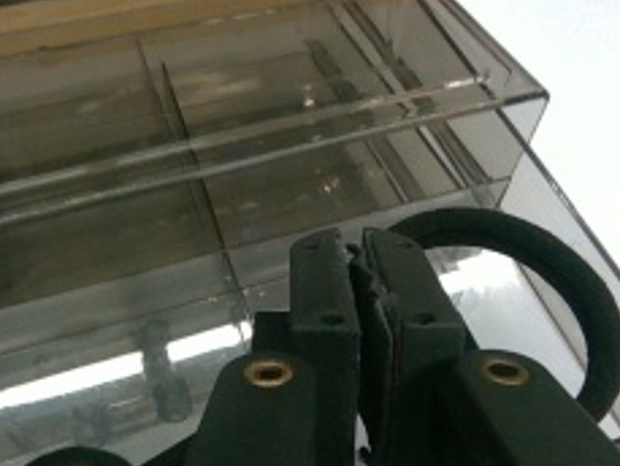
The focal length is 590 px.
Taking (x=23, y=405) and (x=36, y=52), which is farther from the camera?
(x=36, y=52)

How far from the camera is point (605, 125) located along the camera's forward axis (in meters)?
0.296

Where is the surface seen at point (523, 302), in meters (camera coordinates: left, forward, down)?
(-0.083, 0.230, 0.027)

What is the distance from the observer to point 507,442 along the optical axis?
0.199ft

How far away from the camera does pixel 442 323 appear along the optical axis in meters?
0.078

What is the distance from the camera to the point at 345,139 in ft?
0.432

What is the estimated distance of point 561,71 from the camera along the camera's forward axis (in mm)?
323

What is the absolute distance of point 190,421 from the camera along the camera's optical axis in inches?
7.59

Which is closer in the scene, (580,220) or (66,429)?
(580,220)

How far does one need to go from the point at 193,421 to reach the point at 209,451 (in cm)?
14.3

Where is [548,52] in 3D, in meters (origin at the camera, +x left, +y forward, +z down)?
(-0.132, 0.333, -0.099)

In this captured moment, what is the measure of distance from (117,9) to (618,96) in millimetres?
249

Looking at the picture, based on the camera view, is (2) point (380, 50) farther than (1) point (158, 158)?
Yes

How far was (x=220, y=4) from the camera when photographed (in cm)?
23.6

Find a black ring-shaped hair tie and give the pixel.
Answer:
(548, 291)

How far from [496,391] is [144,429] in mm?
149

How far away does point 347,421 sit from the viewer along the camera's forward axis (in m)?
0.079
